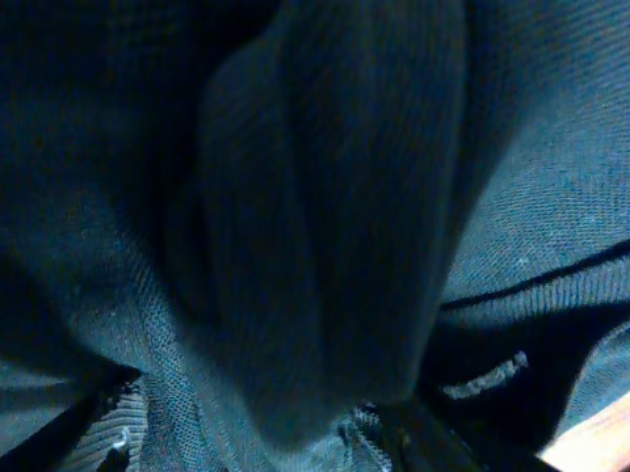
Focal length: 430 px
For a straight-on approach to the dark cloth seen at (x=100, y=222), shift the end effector 2.8 centimetres to the left and 4.2 centimetres up.
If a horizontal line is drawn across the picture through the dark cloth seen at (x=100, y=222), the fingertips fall below it.
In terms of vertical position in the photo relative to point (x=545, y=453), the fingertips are further up.
